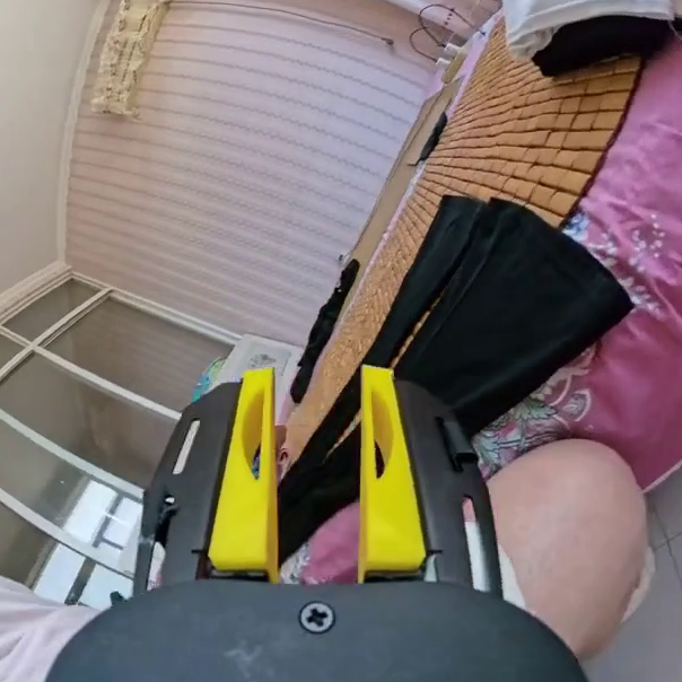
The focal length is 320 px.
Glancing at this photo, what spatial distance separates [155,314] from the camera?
2.52 m

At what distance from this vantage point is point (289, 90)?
1648 mm

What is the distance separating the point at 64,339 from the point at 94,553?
163.4 centimetres

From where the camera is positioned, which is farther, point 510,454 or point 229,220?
point 229,220

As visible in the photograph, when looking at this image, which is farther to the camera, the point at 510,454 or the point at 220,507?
the point at 510,454

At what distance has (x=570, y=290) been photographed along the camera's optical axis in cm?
20.3

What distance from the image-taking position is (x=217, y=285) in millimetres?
2376

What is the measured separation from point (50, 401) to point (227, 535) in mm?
2320

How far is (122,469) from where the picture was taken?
4.751 ft

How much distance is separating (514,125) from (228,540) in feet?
1.83

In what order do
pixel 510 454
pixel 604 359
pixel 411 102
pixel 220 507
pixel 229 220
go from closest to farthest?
1. pixel 220 507
2. pixel 604 359
3. pixel 510 454
4. pixel 411 102
5. pixel 229 220

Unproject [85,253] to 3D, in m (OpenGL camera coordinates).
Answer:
(-2.310, 0.858, -2.276)

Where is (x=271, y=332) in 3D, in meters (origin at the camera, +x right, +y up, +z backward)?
(-0.568, 0.074, -2.558)

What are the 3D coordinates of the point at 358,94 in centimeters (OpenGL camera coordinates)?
(12.8, 151.8, -163.8)

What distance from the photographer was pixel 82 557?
39.63 inches

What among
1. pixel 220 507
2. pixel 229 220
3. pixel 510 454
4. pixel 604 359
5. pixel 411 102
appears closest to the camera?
pixel 220 507

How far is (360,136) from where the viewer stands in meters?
1.78

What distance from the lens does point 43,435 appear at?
4.273 feet

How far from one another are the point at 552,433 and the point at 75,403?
91.20 inches

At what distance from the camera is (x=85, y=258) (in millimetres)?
2295

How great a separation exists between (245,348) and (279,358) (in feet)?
0.93

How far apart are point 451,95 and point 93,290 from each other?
10.146ft

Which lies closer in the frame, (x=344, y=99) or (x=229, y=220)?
(x=344, y=99)
